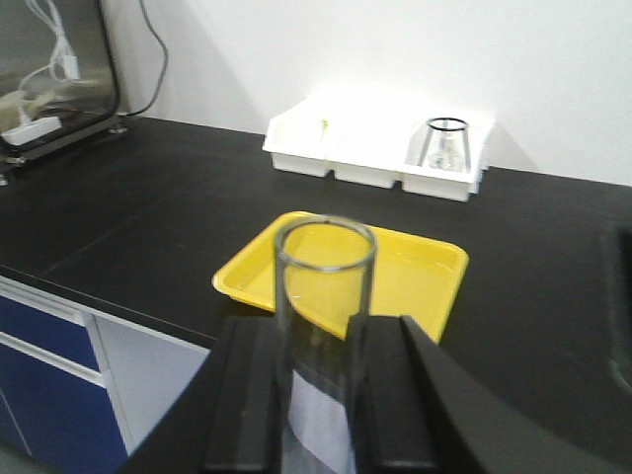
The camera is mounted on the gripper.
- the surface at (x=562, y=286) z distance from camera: 74.1 cm
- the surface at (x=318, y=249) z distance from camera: 9.9 cm
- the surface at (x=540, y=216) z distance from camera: 93.3 cm
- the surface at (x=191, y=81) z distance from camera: 141.6 cm
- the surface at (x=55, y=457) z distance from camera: 123.1 cm
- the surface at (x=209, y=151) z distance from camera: 128.2 cm
